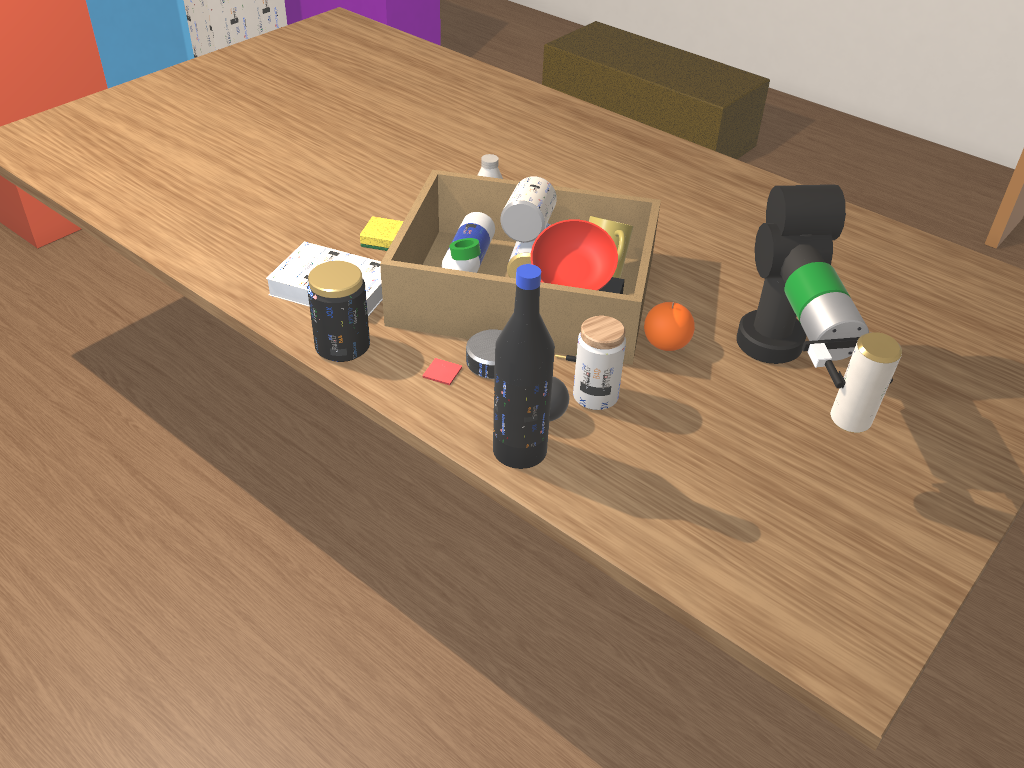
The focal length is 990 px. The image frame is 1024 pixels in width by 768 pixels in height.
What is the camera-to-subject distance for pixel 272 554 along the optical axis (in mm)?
2083

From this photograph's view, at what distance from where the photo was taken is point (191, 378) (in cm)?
249.7

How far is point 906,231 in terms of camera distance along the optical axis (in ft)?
6.049

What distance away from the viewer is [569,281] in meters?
1.565

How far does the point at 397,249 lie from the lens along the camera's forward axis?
5.042 ft

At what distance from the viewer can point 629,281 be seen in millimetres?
1690

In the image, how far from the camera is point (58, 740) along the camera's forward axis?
175.6 centimetres

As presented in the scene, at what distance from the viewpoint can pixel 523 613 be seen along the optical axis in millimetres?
1989

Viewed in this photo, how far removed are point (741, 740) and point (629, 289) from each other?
847 mm

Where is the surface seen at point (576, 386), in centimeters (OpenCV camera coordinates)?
(9.4, 0.4, 143.6)

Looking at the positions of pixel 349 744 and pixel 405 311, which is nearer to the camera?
pixel 405 311

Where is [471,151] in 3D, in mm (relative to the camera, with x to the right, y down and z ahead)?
(-83, -478, 2027)

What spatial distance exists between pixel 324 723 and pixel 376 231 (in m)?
0.895

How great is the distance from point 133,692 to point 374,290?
2.954 ft

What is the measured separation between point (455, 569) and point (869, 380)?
3.620 ft

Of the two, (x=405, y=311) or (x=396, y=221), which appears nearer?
(x=405, y=311)

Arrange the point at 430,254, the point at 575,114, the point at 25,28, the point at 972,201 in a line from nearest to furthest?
1. the point at 430,254
2. the point at 575,114
3. the point at 25,28
4. the point at 972,201
